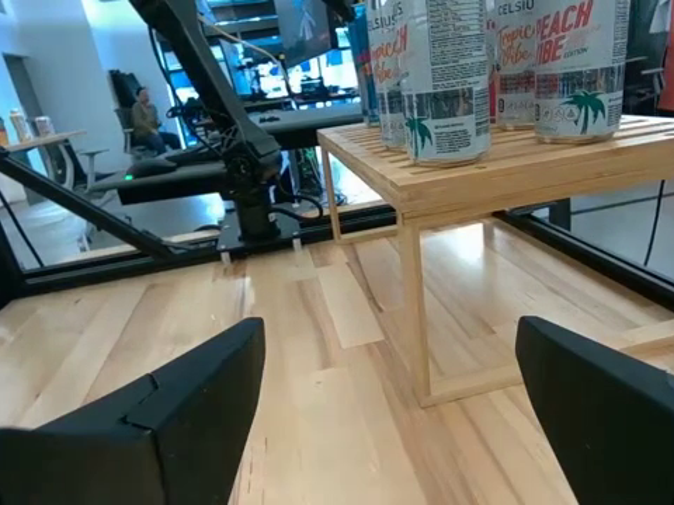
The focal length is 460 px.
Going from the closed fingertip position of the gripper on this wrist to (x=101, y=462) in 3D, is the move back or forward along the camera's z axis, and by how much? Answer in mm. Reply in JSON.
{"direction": "back", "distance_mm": 59}

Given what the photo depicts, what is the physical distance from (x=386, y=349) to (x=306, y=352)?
75 millimetres

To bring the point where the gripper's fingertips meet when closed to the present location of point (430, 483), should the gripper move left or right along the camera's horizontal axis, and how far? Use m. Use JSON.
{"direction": "right", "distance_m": 0.043}

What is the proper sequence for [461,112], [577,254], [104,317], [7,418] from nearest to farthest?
[461,112] < [7,418] < [577,254] < [104,317]

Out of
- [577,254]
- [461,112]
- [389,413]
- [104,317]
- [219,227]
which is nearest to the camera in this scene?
[461,112]

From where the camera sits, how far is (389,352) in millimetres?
405

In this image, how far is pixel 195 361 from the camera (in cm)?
8.1

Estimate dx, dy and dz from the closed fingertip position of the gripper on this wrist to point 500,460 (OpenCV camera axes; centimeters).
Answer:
(8.9, 11.2, 17.0)

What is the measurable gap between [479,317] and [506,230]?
24.8 centimetres

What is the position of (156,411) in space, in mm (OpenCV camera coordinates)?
(-25, 22, 63)

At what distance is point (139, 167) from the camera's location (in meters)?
1.148

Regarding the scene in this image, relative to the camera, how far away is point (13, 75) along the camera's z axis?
13.301ft

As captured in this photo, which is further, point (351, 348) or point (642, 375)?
point (351, 348)

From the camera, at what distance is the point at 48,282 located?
26.31 inches

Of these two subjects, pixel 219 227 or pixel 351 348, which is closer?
pixel 351 348

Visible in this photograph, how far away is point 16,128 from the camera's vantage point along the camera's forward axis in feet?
8.206

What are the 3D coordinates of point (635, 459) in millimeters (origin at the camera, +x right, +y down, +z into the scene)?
(45, 32, 67)

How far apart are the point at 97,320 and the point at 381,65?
1.469ft

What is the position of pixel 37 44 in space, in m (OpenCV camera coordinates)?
(-2.689, -1.873, 4.136)

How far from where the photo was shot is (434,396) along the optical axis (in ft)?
1.092

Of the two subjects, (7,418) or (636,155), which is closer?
(636,155)

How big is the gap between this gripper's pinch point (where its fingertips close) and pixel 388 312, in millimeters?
368

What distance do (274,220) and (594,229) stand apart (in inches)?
106.96

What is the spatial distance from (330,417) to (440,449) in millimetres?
86

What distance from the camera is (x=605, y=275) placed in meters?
0.472

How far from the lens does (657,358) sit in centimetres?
33.8

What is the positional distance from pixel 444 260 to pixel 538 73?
0.965 feet
